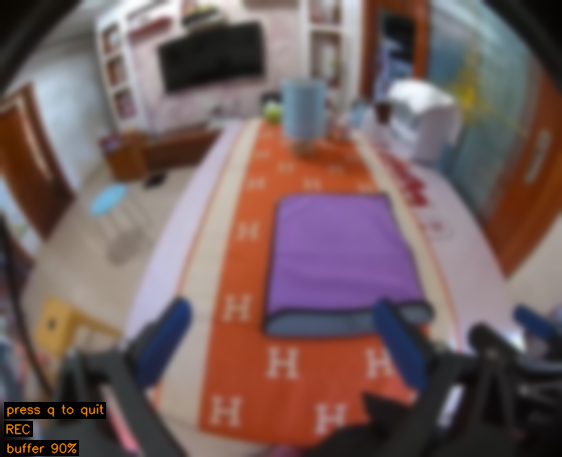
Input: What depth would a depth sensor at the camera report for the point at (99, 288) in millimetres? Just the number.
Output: 1195
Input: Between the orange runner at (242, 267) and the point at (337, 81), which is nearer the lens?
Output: orange runner at (242, 267)
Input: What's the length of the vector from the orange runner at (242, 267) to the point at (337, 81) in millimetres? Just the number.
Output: 2143
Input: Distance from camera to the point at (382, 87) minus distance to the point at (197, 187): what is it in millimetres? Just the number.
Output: 731
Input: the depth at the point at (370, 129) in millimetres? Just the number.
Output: 767
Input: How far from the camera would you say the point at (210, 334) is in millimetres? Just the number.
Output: 311
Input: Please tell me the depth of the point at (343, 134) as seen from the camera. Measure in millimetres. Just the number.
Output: 726
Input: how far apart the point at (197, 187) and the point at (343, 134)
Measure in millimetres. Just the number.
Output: 557
